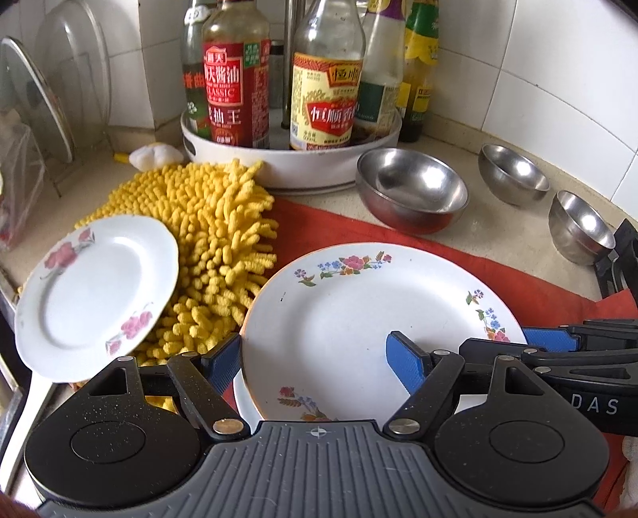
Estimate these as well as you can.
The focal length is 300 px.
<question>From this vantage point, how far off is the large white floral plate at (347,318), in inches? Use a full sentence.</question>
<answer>The large white floral plate at (347,318) sits 6.7 inches from the camera.</answer>
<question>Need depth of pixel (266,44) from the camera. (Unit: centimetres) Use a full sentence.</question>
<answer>Pixel (266,44) has a depth from the camera of 20.6 centimetres.</answer>
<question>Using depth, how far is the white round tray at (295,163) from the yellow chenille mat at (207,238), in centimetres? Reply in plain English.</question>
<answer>Straight-line distance, the white round tray at (295,163) to the yellow chenille mat at (207,238): 10.9 centimetres.</answer>
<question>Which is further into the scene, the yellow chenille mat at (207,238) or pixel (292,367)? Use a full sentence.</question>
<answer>Comparing how far the yellow chenille mat at (207,238) and pixel (292,367) are from the camera, the farther is the yellow chenille mat at (207,238).</answer>
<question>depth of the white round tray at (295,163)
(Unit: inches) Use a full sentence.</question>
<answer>In this image, the depth of the white round tray at (295,163) is roughly 10.7 inches.</answer>
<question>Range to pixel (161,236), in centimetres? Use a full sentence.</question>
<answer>Relative to the camera, pixel (161,236) sits at a depth of 22.6 centimetres.</answer>
